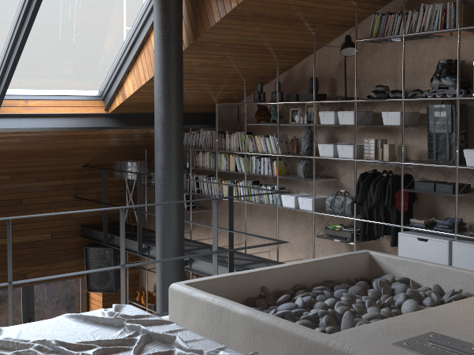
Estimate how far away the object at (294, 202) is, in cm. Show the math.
Opposite edges: (281, 196), (310, 195)
Physical span ≈ 33.0 cm
Span in the image = sqrt((310 - 281)^2 + (196 - 195)^2) = 29 px
Focal length ≈ 700 px
Distance from the camera = focal length * physical span / span in the image = 700 * 33.0 / 29 = 796.6 cm
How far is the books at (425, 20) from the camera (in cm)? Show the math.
Opposite edges: (427, 5), (422, 32)
Physical span ≈ 24.5 cm
Span in the image = sqrt((427 - 422)^2 + (32 - 5)^2) = 27 px
Distance from the camera = focal length * physical span / span in the image = 700 * 24.5 / 27 = 635.2 cm
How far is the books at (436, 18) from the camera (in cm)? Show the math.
Opposite edges: (440, 3), (435, 30)
Physical span ≈ 24.3 cm
Span in the image = sqrt((440 - 435)^2 + (30 - 3)^2) = 27 px
Distance from the camera = focal length * physical span / span in the image = 700 * 24.3 / 27 = 630.0 cm
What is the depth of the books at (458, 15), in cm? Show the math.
Opposite edges: (458, 2), (458, 28)
Physical span ≈ 21.7 cm
Span in the image = 28 - 2 = 26 px
Distance from the camera = focal length * physical span / span in the image = 700 * 21.7 / 26 = 584.2 cm
